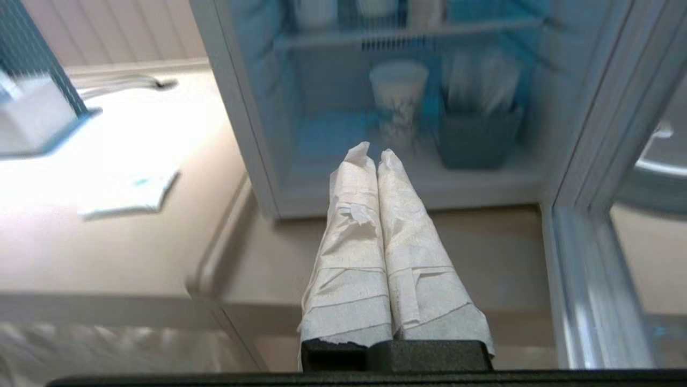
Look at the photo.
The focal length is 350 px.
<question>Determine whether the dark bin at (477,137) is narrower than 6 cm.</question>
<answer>No.</answer>
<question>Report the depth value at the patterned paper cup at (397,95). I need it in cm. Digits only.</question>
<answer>43.7</answer>
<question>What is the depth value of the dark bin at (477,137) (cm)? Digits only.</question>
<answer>39.3</answer>
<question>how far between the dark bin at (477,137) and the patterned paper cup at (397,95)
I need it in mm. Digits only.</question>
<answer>112</answer>
